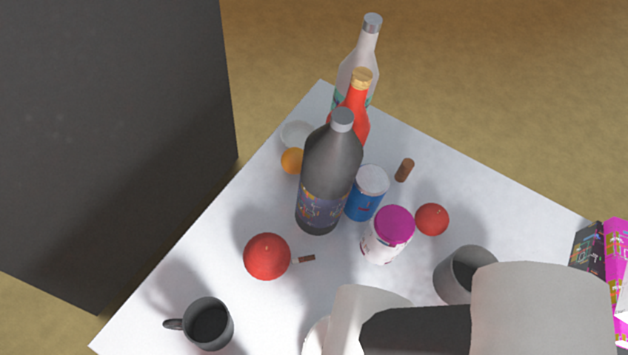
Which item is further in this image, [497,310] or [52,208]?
[52,208]

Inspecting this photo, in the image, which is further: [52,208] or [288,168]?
[52,208]

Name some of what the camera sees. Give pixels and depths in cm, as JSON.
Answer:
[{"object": "bottle", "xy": [327, 173], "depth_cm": 53.9}, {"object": "cylinder", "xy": [404, 170], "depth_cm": 77.8}, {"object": "mug", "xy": [205, 324], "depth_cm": 63.9}, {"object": "ball", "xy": [292, 160], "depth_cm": 75.9}]

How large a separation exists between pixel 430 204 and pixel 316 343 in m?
0.331

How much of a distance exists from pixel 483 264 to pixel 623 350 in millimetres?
268

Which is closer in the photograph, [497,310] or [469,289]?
[497,310]

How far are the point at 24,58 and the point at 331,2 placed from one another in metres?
1.799

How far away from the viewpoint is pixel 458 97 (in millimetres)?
1870

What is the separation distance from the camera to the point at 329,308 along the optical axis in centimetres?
67.6

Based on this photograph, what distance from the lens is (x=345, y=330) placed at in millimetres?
448

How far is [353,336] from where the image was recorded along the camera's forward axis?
44.0cm

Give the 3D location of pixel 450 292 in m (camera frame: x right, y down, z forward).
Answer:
(0.236, 0.199, 0.665)

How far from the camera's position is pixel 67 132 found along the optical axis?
75.5 cm

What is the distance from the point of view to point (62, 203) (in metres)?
0.841

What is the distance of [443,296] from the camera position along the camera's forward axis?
69.2cm

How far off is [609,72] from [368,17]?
2118mm

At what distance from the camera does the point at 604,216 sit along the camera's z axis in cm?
161.3

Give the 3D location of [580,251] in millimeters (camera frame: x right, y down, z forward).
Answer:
(516, 144, 746)
